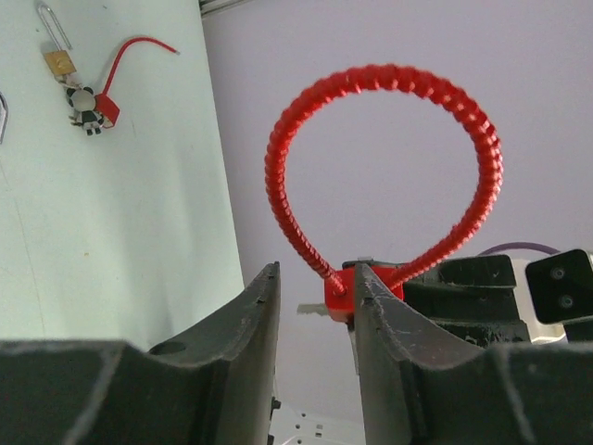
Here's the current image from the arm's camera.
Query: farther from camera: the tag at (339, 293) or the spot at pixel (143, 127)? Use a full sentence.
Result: Of the tag at (339, 293) and the spot at pixel (143, 127), the one farther from the camera is the spot at pixel (143, 127).
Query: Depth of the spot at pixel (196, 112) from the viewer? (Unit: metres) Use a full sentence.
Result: The spot at pixel (196, 112) has a depth from the camera of 0.762 m.
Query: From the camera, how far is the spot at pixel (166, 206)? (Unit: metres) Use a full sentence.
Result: In this image, the depth of the spot at pixel (166, 206) is roughly 0.642 m.
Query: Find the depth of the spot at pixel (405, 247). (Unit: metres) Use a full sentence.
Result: The range from the camera to the spot at pixel (405, 247) is 0.764 m.
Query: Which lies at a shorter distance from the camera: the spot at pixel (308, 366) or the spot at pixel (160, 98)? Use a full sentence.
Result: Depth-wise, of the spot at pixel (308, 366) and the spot at pixel (160, 98), the nearer is the spot at pixel (160, 98).
